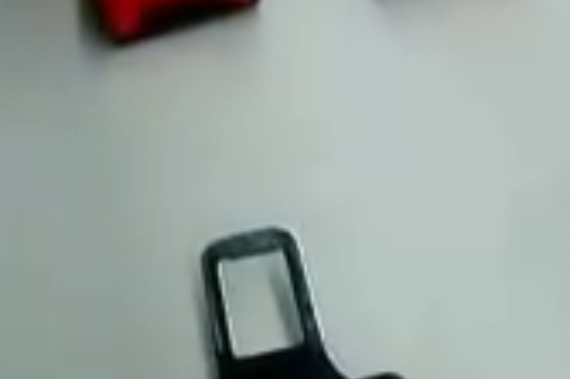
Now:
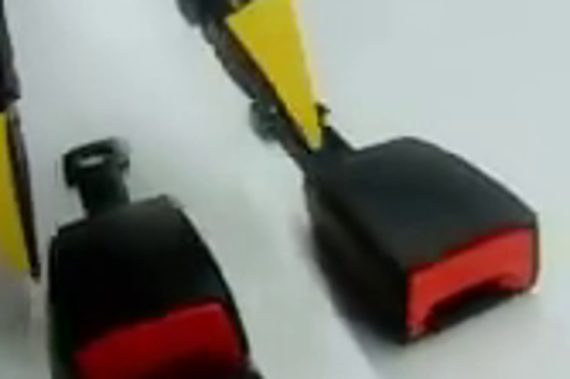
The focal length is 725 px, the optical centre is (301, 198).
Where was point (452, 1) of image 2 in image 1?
out of view
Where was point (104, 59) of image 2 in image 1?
out of view
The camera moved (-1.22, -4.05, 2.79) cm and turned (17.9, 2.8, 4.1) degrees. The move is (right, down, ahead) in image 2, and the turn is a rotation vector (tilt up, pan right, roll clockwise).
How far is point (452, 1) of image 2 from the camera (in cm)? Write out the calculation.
Match in image 1: out of view, so can't triangulate
Depth by eye ~ 41.3 cm
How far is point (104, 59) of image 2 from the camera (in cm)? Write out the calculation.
Match in image 1: out of view, so can't triangulate
Depth by eye ~ 40.9 cm
